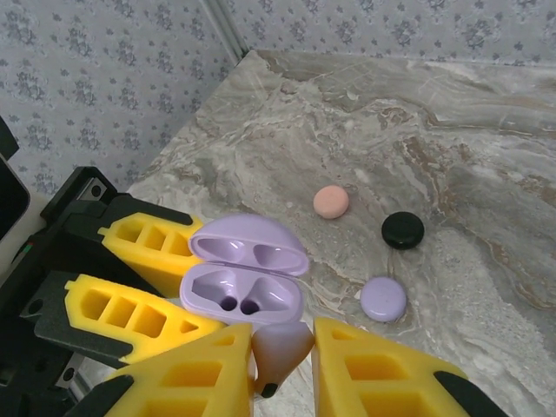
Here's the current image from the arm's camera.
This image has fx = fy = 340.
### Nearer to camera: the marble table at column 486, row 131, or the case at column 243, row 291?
case

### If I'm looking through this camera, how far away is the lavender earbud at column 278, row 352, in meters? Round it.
0.10

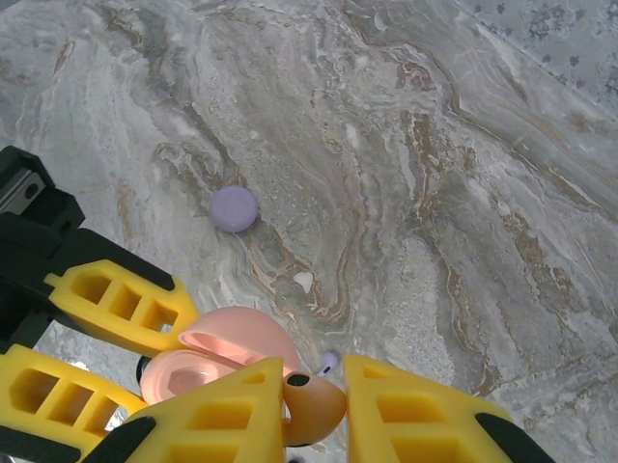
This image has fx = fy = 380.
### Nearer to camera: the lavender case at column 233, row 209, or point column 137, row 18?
lavender case at column 233, row 209

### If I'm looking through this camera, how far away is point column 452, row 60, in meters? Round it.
0.48

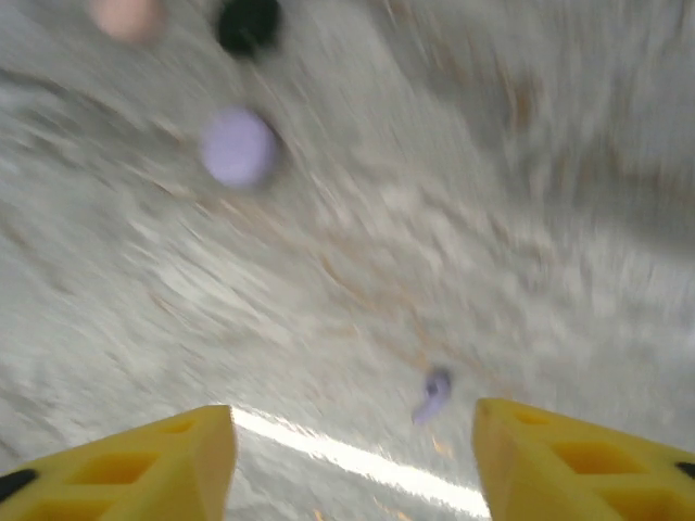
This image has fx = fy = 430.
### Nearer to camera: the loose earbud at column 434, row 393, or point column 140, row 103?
loose earbud at column 434, row 393

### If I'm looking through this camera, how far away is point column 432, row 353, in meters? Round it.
0.25

